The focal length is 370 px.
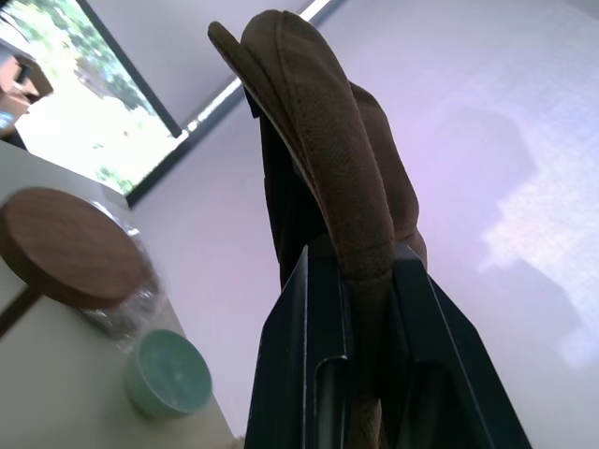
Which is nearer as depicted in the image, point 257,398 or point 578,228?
point 257,398

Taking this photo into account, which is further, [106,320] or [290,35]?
[106,320]

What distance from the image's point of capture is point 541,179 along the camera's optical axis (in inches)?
26.67

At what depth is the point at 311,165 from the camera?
7.6 cm

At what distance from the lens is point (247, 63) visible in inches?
3.69

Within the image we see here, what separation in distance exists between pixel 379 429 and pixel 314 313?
3.6 centimetres

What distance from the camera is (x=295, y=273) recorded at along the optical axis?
71 millimetres

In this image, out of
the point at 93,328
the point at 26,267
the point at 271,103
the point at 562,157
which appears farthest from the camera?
the point at 562,157

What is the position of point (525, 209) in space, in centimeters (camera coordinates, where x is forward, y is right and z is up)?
(67.6, 42.6, 2.7)

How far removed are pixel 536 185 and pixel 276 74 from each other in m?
0.745

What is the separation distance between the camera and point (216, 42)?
4.22 inches

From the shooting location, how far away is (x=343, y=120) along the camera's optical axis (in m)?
0.079

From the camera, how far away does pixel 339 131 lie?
7.7 cm

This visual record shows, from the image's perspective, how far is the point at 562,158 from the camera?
67.2cm

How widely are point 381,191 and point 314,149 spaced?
0.054 ft

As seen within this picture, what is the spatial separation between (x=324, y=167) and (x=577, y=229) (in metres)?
0.751

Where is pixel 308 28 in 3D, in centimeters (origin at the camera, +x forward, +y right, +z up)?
(10.6, 0.4, 5.6)

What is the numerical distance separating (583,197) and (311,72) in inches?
29.92

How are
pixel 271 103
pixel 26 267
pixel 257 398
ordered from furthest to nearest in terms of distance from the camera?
pixel 26 267 → pixel 271 103 → pixel 257 398

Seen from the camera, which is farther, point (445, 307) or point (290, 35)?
point (290, 35)

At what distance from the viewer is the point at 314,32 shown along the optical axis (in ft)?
0.354

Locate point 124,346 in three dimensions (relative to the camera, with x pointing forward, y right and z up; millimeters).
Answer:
(531, -248, -178)
